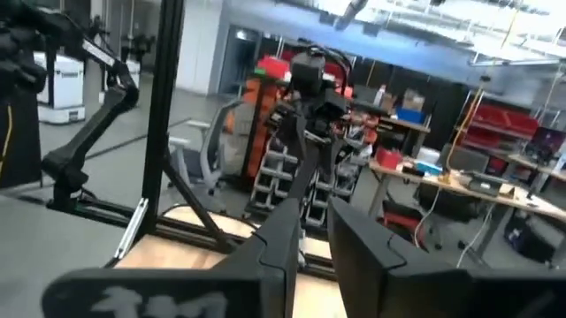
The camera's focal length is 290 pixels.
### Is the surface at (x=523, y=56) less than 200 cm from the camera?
Nope.

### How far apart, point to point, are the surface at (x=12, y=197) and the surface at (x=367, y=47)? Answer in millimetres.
Approx. 4865 mm.

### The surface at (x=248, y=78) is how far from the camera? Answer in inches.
Approx. 109.8 in.

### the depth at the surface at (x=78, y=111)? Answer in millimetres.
Approx. 3687 mm.

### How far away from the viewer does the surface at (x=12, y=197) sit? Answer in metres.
Approx. 2.091 m.

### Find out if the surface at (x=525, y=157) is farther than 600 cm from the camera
Nope.

